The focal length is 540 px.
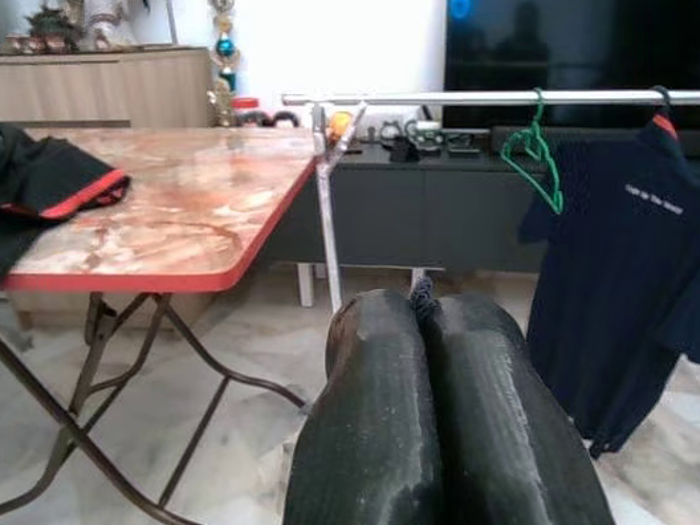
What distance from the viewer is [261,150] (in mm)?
1018

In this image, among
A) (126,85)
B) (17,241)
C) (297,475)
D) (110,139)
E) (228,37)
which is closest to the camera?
(297,475)

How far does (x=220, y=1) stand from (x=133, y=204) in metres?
1.38

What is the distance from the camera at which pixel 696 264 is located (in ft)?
2.73

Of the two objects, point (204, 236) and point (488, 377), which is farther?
point (204, 236)

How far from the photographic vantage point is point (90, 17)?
66.66 inches

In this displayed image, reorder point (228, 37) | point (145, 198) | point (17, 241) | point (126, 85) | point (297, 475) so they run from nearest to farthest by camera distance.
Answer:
point (297, 475), point (17, 241), point (145, 198), point (126, 85), point (228, 37)

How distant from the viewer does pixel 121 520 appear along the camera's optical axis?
1122 millimetres

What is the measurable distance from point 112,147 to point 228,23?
1.02m

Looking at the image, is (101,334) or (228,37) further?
(228,37)

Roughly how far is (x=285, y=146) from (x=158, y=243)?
494 mm

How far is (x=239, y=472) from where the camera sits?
1.23 meters

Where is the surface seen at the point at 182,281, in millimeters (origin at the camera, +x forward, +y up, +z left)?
(541, -19, 165)

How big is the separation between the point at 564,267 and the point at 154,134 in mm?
910

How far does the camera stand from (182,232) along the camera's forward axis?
634 millimetres

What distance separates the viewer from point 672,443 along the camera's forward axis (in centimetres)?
123.3

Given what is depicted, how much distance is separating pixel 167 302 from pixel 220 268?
785 millimetres

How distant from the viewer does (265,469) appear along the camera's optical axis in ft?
4.05

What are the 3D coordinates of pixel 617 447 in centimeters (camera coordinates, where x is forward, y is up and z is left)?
(110.5, -39.7, -57.3)

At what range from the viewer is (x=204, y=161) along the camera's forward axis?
3.116ft

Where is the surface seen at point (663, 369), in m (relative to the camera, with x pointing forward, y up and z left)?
(0.964, -0.200, -0.588)

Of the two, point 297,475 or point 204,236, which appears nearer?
point 297,475

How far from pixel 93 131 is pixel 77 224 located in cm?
62.7
